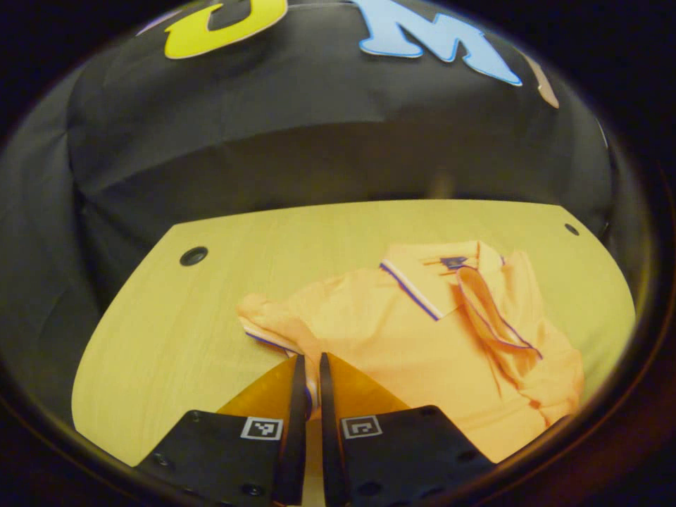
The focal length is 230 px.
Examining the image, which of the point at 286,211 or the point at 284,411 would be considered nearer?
the point at 284,411

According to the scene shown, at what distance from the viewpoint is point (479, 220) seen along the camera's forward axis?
0.382m

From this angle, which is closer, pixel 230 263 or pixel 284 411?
pixel 284 411

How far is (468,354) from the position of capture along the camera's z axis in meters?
0.172

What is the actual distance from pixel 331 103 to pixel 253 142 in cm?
16.9

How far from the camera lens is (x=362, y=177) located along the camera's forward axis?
423 mm

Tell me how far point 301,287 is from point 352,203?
249mm

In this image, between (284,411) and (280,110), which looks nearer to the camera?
(284,411)

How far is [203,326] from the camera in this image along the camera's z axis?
21.7 centimetres

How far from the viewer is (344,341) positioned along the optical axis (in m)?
0.204

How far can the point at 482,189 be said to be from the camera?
0.437 m

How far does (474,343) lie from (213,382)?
0.264 meters

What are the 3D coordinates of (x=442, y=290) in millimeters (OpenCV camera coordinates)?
(129, 50, 251)

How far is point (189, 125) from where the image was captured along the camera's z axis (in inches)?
12.53

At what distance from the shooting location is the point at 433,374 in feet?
0.534

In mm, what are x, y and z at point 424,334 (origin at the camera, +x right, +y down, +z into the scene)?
(90, 92, 203)

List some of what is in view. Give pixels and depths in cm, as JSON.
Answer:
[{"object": "orange polo shirt", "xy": [396, 338], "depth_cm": 20.3}, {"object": "wooden table", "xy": [170, 338], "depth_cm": 19.6}]

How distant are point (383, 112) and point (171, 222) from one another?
1.827 feet
